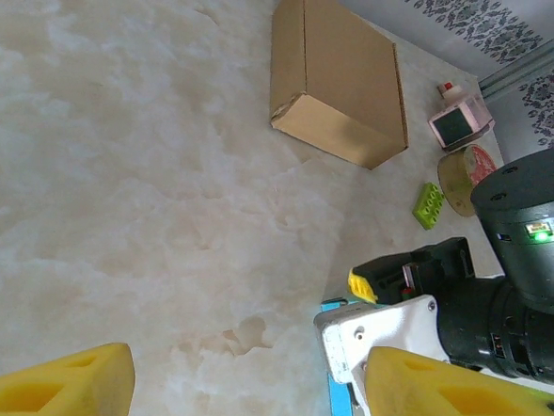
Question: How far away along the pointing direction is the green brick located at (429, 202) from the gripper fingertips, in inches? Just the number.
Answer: 14.5

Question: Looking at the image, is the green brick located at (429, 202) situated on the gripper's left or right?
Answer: right

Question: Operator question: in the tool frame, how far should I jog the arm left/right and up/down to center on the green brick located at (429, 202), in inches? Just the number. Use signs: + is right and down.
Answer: +9.0, +4.1

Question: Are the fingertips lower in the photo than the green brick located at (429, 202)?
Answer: yes

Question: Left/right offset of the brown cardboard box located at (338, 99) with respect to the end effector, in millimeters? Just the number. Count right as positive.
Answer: +85

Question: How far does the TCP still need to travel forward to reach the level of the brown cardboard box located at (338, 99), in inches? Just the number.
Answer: 12.0

